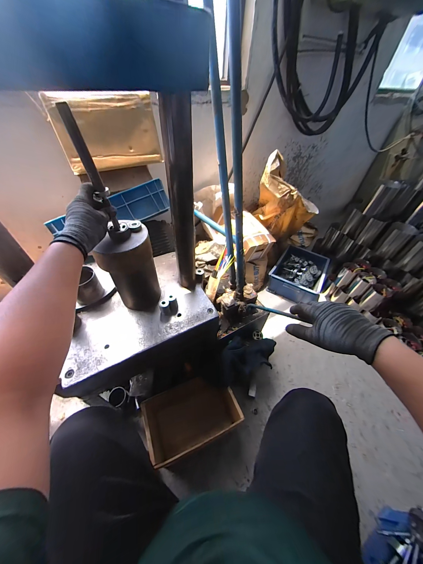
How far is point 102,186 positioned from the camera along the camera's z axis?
1.360 feet

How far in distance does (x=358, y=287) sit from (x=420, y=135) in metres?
1.341

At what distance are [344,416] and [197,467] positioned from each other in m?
0.619

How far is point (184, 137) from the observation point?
1.310ft

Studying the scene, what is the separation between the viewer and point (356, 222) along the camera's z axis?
1127 mm

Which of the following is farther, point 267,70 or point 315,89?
point 315,89

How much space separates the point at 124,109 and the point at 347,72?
1.240 meters

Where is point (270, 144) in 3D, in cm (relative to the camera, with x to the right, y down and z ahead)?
(34.9, -81.9, 116.3)

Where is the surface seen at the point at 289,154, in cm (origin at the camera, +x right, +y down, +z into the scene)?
(51.4, -83.9, 129.0)

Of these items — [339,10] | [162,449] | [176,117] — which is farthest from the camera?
[339,10]

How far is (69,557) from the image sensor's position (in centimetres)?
33.0

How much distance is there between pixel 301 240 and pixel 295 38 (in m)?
0.960

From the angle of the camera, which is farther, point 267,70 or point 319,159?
point 319,159

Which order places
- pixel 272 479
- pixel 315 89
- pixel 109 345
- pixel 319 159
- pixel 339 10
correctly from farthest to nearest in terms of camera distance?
pixel 319 159 → pixel 315 89 → pixel 339 10 → pixel 109 345 → pixel 272 479

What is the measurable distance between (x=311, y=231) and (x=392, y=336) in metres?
1.263

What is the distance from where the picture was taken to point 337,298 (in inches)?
46.29

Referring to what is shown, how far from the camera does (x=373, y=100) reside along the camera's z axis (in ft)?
4.258

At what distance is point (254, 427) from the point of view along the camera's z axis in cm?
79.2

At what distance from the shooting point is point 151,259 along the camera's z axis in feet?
1.873

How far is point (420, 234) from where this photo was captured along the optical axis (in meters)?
0.934

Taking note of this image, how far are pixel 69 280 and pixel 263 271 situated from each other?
1069 millimetres

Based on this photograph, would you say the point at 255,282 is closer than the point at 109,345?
No

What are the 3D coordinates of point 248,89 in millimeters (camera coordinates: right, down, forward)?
(175, -910, 923)
